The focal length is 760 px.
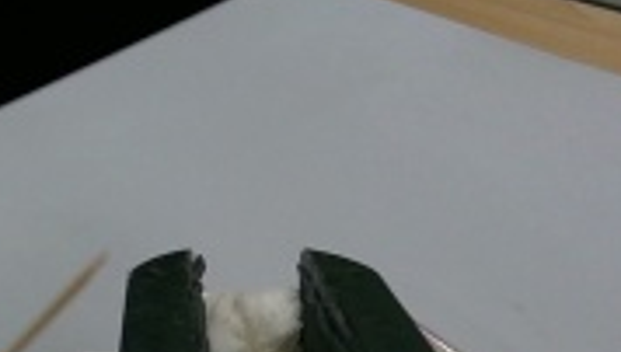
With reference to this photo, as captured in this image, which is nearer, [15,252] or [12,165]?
[15,252]

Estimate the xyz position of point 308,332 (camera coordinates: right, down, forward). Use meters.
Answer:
(0.000, 0.018, 0.089)

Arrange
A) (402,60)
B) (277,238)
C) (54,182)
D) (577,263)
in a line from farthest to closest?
1. (402,60)
2. (54,182)
3. (277,238)
4. (577,263)

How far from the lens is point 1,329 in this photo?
350mm

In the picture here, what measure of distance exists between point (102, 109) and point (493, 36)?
0.258 meters

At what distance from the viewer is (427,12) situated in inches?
23.40

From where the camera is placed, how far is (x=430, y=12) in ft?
1.949

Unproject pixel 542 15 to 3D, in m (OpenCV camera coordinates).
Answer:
(0.154, -0.107, 0.565)

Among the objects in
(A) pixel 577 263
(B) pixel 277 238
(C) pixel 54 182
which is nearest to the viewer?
(A) pixel 577 263

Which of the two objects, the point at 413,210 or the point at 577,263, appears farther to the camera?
the point at 413,210

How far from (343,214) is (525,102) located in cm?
13.1

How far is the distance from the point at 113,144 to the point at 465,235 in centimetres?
22.9

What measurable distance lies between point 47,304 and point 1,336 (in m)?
0.027

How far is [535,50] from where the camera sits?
493 millimetres

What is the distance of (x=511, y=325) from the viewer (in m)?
0.318

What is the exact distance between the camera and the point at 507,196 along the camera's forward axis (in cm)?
38.6

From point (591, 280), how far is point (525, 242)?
3.4 centimetres

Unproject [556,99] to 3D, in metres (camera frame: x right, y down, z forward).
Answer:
(0.131, -0.040, 0.449)

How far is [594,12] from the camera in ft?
1.833

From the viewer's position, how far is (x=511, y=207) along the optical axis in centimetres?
37.9

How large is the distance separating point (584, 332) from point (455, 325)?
4.8cm

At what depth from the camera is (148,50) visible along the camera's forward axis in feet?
1.903
